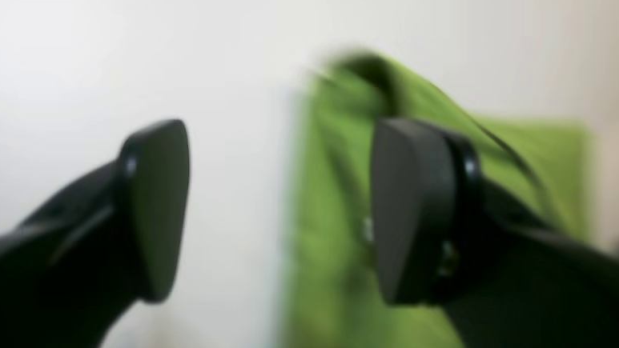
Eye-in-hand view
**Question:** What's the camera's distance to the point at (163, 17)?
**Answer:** ~20.3 centimeters

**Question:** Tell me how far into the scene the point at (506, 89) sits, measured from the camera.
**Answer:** ~31.7 centimeters

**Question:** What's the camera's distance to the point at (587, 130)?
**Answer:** ~36.1 centimeters

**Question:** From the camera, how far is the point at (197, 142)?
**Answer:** ~19.9 centimeters

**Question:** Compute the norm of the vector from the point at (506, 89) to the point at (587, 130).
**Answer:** ~9.8 centimeters

